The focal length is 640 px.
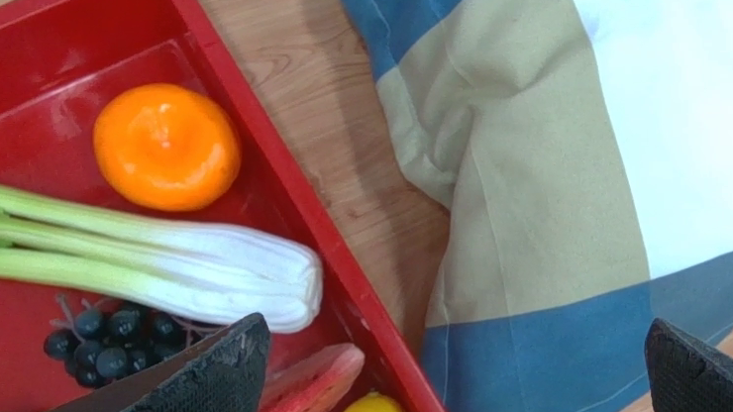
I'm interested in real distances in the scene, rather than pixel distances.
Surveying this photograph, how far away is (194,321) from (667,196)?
0.29 m

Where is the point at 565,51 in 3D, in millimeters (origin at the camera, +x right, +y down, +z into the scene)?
(110, -85, 349)

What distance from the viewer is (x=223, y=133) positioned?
0.42m

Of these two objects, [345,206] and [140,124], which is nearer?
[140,124]

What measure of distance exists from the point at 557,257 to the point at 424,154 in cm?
10.8

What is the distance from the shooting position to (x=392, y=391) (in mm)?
399

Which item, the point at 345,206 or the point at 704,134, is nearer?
the point at 704,134

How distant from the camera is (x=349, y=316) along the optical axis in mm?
408

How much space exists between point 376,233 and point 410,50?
132mm

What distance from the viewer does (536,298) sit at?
1.178ft

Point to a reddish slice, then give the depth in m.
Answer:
(300, 397), 0.371 m

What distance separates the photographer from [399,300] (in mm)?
454

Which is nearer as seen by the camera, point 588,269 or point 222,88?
point 588,269

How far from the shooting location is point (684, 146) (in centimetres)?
34.0

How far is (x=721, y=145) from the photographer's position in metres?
0.34

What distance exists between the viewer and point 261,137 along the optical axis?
39.5 cm

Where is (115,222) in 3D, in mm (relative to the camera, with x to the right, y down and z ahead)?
(-150, 11, 415)

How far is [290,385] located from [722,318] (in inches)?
10.59

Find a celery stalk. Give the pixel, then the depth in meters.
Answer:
[84, 242], 0.412 meters
